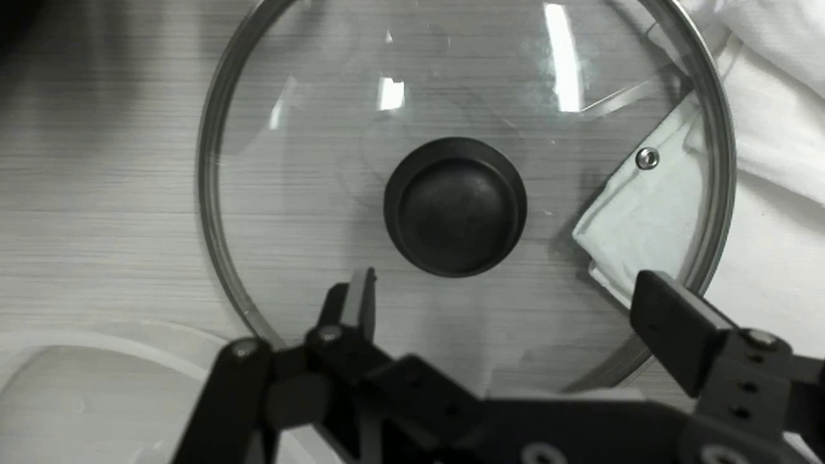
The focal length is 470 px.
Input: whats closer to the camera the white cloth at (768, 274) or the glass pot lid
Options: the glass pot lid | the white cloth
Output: the glass pot lid
